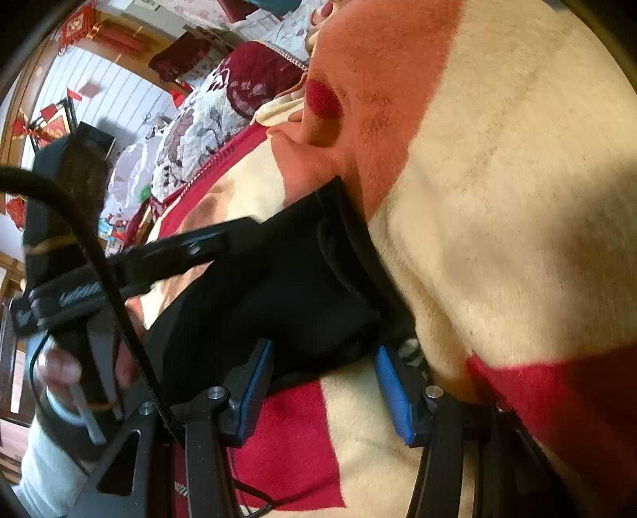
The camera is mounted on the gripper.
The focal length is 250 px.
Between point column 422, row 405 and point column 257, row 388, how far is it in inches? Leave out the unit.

2.5

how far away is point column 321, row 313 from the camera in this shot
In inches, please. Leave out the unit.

4.7

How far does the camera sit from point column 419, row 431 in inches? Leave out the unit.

2.5

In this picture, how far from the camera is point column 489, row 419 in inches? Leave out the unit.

2.4

